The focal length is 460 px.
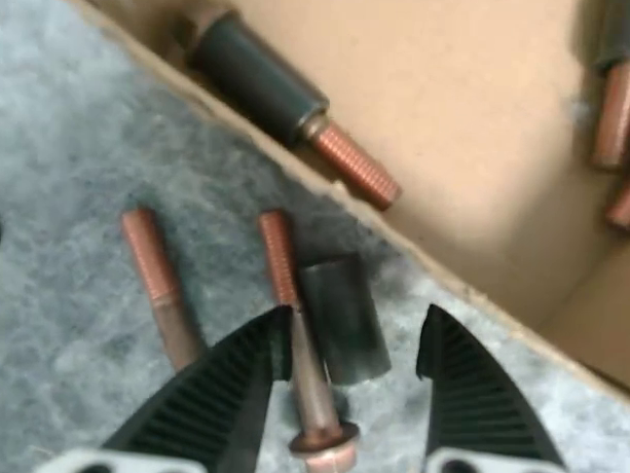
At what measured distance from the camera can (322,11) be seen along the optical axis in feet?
0.487

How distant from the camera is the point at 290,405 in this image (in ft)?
0.474

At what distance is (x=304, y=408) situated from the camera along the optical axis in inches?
5.44

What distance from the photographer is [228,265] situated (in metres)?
0.147

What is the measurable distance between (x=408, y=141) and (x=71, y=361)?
0.412 ft

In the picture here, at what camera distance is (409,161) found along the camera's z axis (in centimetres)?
14.5

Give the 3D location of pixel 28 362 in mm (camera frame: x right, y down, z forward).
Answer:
(-89, 39, 147)

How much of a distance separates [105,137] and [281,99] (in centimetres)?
5.9

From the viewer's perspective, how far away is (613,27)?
133 mm

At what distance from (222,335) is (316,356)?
0.030 metres

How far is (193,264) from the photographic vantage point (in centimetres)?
14.7

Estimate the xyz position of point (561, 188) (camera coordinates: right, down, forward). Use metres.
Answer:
(0.077, -0.015, 0.143)

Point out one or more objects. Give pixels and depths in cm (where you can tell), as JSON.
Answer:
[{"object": "loose dark sleeve", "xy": [344, 318], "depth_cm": 13.4}, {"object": "copper bolt", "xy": [298, 337]}]

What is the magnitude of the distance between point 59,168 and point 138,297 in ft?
0.158

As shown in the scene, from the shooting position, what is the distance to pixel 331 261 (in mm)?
135
